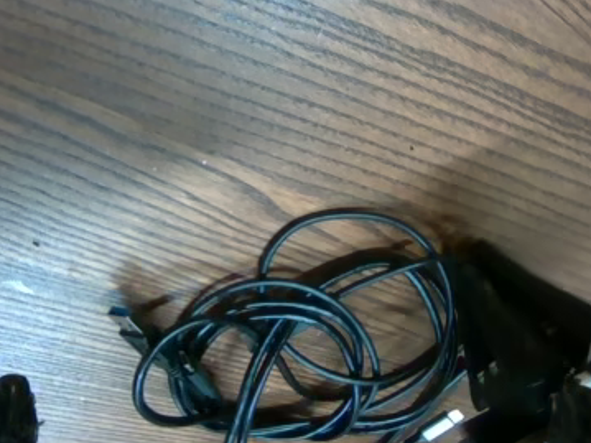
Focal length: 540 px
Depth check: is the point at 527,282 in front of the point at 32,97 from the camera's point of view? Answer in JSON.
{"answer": false}
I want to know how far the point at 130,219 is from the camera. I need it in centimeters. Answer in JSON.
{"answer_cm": 21.9}
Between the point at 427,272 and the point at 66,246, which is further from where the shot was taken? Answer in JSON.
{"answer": "point at 427,272"}
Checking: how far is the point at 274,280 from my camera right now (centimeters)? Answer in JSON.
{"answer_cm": 25.1}
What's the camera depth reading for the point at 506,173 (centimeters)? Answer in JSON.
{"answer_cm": 27.0}
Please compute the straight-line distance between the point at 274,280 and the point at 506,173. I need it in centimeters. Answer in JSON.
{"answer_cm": 12.9}
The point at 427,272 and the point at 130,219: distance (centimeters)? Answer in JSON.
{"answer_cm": 15.0}
